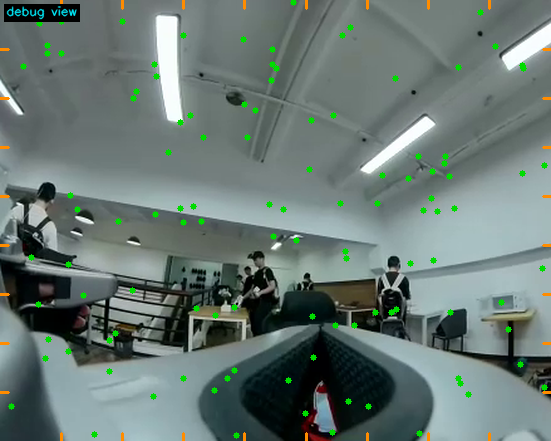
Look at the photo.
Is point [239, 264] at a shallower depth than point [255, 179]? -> No
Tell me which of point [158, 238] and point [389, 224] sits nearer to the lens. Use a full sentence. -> Of point [158, 238] and point [389, 224], the camera is closer to point [389, 224].
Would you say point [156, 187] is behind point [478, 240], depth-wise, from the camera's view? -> Yes
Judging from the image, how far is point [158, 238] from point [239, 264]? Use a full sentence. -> Point [158, 238] and point [239, 264] sit about 3.01 metres from each other.
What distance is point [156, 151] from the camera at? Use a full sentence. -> From the lens, point [156, 151] is about 3.10 metres away.
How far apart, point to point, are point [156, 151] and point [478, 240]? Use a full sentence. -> From point [156, 151] to point [478, 240] it is 5.37 metres.
